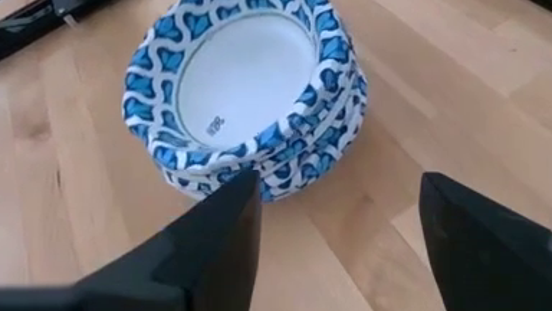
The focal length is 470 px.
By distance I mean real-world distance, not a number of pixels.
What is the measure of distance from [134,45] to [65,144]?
15.7 centimetres

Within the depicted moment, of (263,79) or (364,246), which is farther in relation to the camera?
(263,79)

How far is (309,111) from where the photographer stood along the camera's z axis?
0.314 meters

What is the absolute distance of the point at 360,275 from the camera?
1.116ft

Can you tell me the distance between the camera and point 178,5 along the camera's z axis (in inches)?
16.26

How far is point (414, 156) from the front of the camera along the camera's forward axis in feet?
1.245

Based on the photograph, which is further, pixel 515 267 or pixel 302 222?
pixel 302 222

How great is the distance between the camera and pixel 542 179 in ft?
1.095

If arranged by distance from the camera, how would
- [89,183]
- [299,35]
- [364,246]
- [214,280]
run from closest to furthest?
[214,280]
[364,246]
[299,35]
[89,183]

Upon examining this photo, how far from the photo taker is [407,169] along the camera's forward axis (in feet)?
1.231

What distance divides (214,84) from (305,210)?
0.137 m

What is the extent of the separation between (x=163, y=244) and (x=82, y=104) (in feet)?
1.782

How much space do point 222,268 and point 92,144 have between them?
0.491m

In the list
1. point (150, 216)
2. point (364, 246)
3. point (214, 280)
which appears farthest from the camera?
point (150, 216)

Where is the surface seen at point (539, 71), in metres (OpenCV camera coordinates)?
(0.229, -0.073, 0.385)

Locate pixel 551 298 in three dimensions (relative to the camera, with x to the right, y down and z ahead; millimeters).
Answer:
(37, 19, 62)

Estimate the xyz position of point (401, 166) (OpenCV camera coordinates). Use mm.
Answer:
(103, 8, 378)

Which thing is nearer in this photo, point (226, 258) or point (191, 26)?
point (226, 258)

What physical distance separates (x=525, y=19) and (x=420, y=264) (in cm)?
26.4

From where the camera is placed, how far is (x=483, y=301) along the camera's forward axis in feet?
0.261

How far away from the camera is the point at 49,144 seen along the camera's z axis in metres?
0.542

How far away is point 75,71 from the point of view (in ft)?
2.006

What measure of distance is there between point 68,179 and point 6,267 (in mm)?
97
